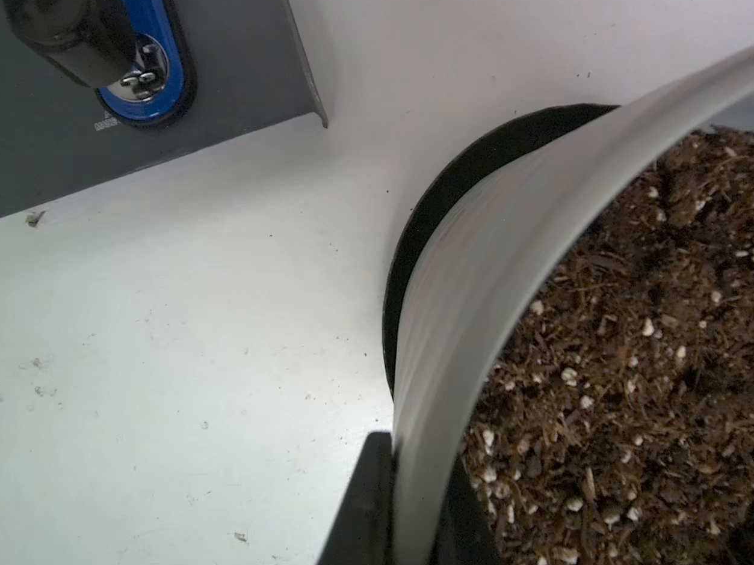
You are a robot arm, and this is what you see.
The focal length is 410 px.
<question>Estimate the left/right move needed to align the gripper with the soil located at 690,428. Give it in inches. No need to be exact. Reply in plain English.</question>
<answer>With respect to the gripper tips, the lateral displacement of the soil located at 690,428 is 4 inches right.</answer>
